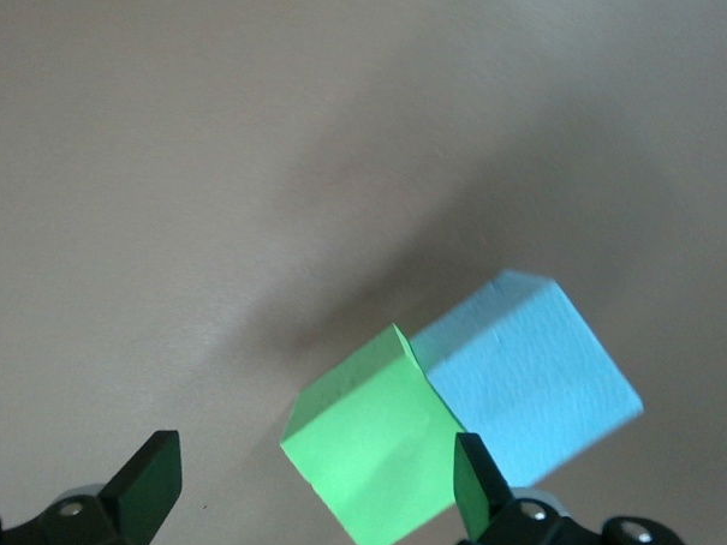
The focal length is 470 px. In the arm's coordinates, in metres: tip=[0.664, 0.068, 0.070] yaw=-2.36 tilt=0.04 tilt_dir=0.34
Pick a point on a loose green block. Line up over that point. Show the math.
Loose green block: at (373, 465)
Spot straight below the gripper: (321, 441)
Error right in the picture ≈ 0.020 m
Error up in the picture ≈ -0.010 m
Picture right, in the arm's axes = (cos(yaw), sin(yaw)) = (cos(-2.36), sin(-2.36)) = (-0.710, -0.704)
Picture up, in the arm's axes = (-sin(yaw), cos(yaw)) = (0.704, -0.710)
Move = error right × picture right + error up × picture up = 0.020 × (-0.710, -0.704) + (-0.010) × (0.704, -0.710) = (-0.021, -0.007) m
Target = tip + move = (0.664, 0.068) + (-0.021, -0.007) = (0.643, 0.061) m
Distance to move = √((-0.021)² + (-0.007)²) = 0.022 m
Lined up before moving (within 0.02 m)? 0.022 ≥ 0.02, so no
